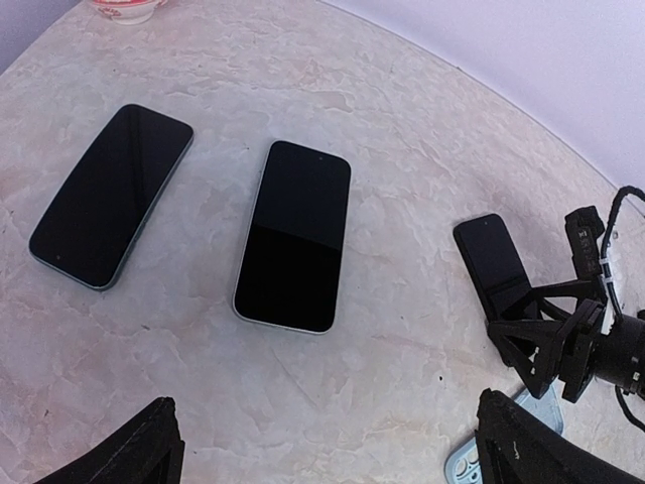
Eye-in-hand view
<question>Now find how far the surface at <376, 140> is from the surface at <617, 336>. (in centimeters) Reply in plain English.</question>
<answer>Somewhere around 27.4 centimetres.</answer>
<question>In this photo, does the surface at <348, 463> lie less than 40 centimetres from the point the shot was taken from? True or false?</question>
<answer>True.</answer>
<question>The surface at <58, 341> or the surface at <419, 34>, farther from camera? Reply in plain English.</question>
<answer>Looks like the surface at <419, 34>.</answer>
